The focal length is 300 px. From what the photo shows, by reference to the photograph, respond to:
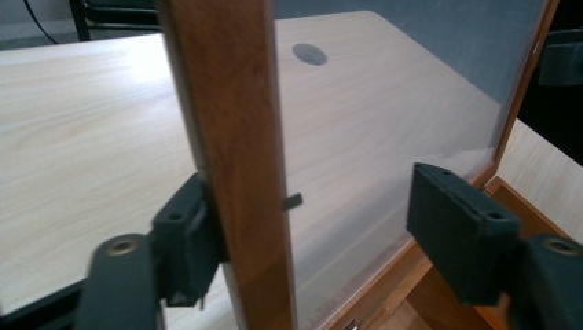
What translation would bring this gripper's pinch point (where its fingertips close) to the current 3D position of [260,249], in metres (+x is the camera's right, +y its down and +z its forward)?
(-0.018, 0.016, -0.035)

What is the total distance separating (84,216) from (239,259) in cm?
17.4

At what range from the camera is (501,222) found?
61 millimetres

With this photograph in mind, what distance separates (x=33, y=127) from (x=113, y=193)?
8.5 cm

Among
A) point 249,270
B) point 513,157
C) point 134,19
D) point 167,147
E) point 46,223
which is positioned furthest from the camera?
point 134,19

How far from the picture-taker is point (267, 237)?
78mm

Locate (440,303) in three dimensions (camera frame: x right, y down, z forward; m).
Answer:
(0.104, 0.096, 0.205)

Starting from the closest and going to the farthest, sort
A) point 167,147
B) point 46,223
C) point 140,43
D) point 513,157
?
point 46,223 < point 167,147 < point 140,43 < point 513,157

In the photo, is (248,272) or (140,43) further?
(140,43)

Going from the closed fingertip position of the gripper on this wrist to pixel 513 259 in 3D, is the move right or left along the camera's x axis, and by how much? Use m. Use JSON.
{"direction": "right", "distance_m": 0.039}

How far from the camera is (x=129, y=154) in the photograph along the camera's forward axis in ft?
0.77

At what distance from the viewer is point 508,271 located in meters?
0.07

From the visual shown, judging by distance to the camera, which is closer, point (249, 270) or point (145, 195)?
point (249, 270)

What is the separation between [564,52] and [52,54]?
1.308 ft

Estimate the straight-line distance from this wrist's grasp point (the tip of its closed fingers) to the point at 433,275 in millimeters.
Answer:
142

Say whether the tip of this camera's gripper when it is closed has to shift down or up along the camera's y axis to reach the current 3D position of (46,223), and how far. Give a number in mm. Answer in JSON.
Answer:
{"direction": "down", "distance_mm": 31}

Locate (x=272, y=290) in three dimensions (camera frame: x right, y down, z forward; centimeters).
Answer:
(-0.5, 3.7, 8.6)

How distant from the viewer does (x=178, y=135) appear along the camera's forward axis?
25.8 cm

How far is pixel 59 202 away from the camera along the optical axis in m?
0.20

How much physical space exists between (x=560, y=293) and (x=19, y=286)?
23.3 cm

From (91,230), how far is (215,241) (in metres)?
0.16

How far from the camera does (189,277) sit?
6.7 cm

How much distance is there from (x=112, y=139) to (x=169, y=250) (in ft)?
0.69

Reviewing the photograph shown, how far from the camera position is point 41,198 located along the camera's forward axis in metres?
0.20

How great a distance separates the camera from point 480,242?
6.3 centimetres

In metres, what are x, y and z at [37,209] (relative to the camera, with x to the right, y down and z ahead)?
(-0.164, 0.029, 0.191)
